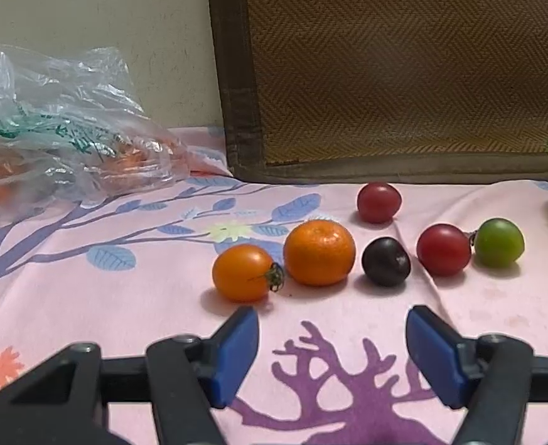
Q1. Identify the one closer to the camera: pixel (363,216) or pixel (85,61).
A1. Pixel (363,216)

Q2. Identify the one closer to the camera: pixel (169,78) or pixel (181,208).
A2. Pixel (181,208)

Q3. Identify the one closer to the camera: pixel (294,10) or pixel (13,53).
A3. Pixel (13,53)

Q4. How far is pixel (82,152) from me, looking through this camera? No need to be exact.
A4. 36 cm

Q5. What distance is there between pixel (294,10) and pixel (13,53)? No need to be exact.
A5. 26 cm

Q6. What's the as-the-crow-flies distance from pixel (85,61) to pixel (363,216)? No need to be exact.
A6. 30 cm

